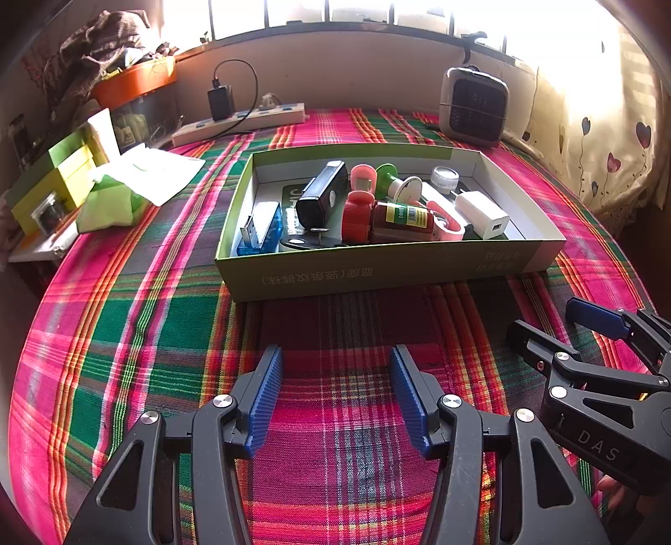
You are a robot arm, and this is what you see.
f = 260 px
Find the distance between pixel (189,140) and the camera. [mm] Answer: roughly 369 mm
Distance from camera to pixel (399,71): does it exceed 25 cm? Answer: yes
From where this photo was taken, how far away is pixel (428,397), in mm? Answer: roughly 78 mm
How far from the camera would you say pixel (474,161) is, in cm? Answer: roughly 23.5 cm
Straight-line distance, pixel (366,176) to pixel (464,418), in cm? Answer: roughly 14.9 cm
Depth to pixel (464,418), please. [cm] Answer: roughly 6.5 cm
